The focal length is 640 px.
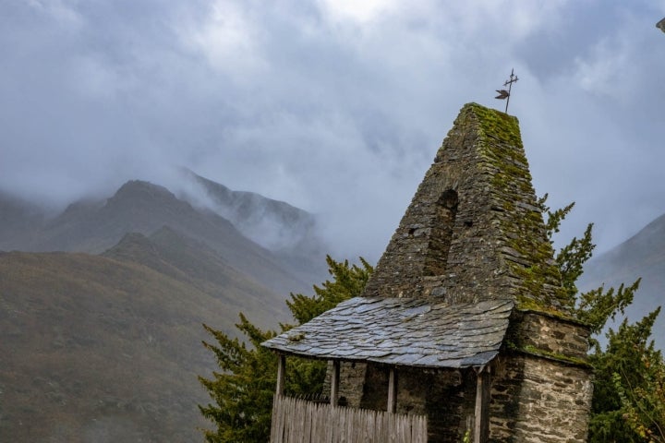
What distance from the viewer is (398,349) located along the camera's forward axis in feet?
30.6

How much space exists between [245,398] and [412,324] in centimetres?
817

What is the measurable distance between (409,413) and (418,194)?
4.39 metres

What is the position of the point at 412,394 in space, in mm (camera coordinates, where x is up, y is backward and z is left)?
(-2939, -10906, -1356)

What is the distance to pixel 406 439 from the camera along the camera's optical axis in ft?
29.3

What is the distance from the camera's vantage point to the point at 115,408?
70.6 m

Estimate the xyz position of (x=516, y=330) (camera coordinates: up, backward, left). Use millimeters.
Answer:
(-1583, -9297, -2665)

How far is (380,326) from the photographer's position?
35.1 feet

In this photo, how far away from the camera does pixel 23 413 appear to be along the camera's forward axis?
63.2m

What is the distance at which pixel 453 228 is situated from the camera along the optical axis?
11.3 metres

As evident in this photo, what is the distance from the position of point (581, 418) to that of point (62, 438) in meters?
62.5

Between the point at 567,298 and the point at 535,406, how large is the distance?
212 centimetres

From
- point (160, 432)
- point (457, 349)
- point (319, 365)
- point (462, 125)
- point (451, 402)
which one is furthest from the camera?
point (160, 432)

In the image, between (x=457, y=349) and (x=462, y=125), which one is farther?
(x=462, y=125)

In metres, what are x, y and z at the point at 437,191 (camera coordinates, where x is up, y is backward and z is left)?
(0.59, -12.55, -2.05)

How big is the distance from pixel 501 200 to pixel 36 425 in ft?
207

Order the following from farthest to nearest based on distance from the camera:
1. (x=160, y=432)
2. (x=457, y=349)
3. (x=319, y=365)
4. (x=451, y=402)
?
(x=160, y=432) > (x=319, y=365) > (x=451, y=402) > (x=457, y=349)

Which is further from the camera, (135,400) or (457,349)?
(135,400)

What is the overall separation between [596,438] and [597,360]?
7.45 feet

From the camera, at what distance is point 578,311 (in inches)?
643

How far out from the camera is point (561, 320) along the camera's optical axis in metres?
9.48

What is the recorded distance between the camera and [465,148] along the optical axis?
1230cm
